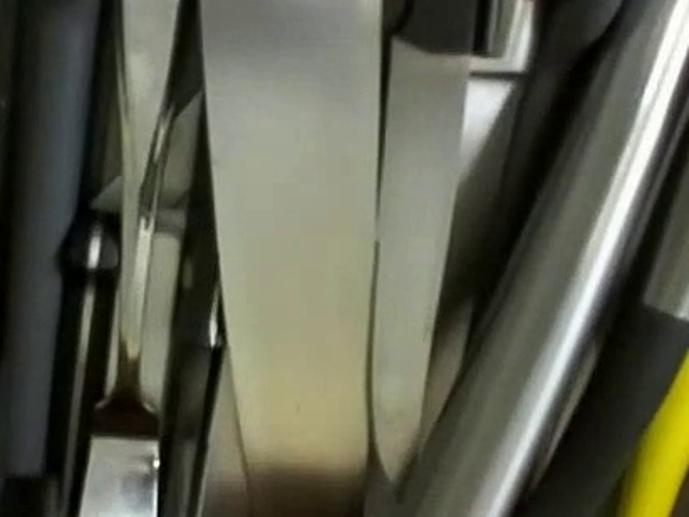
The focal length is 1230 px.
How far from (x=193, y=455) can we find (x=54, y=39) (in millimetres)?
107

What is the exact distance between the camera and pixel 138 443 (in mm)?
301

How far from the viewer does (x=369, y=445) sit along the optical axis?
0.988 ft

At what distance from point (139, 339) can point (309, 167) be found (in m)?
0.058

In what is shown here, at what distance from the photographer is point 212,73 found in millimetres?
260

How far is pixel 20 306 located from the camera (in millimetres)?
284

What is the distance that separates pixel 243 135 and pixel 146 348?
0.199ft

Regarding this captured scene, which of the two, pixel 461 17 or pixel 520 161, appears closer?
pixel 461 17

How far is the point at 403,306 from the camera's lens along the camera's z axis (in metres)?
0.287

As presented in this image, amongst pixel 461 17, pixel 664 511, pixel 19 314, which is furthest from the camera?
pixel 664 511

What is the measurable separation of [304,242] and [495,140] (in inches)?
1.89

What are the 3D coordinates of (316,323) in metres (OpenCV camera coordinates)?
(-0.007, 0.015, 0.286)

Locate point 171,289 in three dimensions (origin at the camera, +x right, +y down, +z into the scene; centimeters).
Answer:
(-4.1, 0.7, 28.8)

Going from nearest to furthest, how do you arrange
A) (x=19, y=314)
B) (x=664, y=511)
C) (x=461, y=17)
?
(x=461, y=17), (x=19, y=314), (x=664, y=511)

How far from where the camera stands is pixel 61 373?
29.3 centimetres

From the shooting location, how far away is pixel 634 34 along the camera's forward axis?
27.4 centimetres

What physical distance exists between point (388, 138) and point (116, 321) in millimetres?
76

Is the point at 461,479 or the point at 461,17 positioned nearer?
the point at 461,17

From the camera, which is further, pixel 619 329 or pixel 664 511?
pixel 664 511

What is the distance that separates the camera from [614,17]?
0.907 ft

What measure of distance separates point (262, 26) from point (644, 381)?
0.117m

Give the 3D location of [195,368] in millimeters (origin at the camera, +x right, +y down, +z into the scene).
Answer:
(-36, 26, 292)

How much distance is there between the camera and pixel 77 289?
0.284 meters
